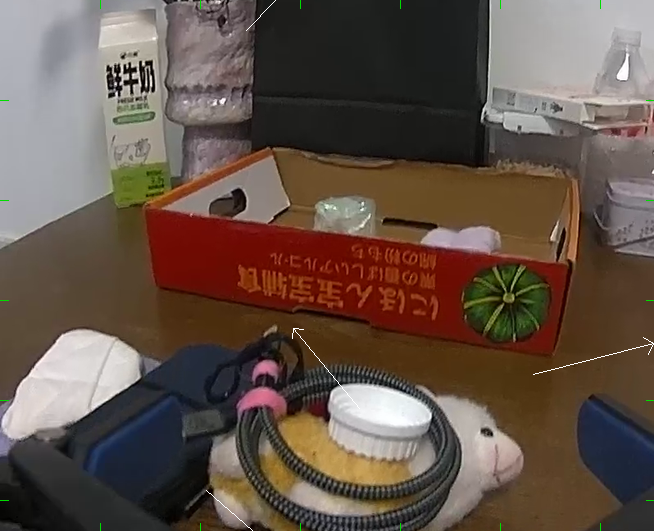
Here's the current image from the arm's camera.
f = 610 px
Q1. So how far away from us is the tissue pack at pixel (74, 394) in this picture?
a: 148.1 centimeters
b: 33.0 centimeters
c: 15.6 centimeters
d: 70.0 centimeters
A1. b

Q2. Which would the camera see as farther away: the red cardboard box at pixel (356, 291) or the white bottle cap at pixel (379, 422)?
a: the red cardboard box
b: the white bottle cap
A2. a

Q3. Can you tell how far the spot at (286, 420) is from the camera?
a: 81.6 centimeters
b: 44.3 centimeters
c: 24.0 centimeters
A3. c

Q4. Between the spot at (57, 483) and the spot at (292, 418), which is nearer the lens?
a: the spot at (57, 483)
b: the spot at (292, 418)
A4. a

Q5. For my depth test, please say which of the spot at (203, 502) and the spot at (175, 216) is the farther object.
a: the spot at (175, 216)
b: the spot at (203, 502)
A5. a

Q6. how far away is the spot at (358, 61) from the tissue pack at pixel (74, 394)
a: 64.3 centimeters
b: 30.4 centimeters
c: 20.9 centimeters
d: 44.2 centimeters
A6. d

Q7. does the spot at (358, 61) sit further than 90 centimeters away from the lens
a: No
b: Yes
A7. a

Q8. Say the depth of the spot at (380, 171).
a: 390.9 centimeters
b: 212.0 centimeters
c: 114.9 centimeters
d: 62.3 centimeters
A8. d

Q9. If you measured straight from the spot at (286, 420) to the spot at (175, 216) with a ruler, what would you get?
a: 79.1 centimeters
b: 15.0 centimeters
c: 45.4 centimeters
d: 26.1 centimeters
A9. d

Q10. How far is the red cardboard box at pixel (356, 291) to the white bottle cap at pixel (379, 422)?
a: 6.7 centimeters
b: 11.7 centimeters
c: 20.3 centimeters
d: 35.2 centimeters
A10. c

